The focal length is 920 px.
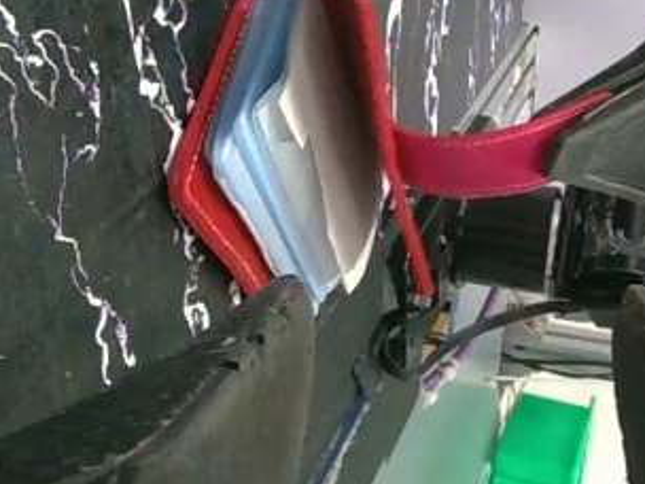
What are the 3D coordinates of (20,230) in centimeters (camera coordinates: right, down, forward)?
(-5.6, -0.3, 18.3)

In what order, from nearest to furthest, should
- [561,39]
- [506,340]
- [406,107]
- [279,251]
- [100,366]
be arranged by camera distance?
[100,366] < [279,251] < [406,107] < [561,39] < [506,340]

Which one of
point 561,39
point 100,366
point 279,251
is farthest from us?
point 561,39

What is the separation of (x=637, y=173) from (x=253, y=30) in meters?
0.11

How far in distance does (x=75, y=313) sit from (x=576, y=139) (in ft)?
0.43

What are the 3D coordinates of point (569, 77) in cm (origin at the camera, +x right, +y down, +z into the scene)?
(21.0, -13.9, 75.1)

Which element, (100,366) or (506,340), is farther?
(506,340)

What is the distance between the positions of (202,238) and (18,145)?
7.8 centimetres

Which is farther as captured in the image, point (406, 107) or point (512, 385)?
point (512, 385)

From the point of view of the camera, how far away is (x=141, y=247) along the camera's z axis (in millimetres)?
225

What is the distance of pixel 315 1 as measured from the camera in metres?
0.27

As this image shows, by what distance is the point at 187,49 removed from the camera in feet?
0.76

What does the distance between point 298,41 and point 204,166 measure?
0.150 feet

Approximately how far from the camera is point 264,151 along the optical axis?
24.3 centimetres

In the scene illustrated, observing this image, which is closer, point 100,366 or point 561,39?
point 100,366

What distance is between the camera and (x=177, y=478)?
0.293 feet

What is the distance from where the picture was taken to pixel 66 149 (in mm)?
192

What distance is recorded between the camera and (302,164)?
26.2cm

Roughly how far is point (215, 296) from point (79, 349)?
0.207ft

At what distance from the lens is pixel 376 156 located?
314 mm

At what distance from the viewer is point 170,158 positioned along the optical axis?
0.23 metres

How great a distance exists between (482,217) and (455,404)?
0.638 ft

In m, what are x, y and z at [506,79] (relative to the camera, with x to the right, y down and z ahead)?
(0.134, -0.118, 0.653)
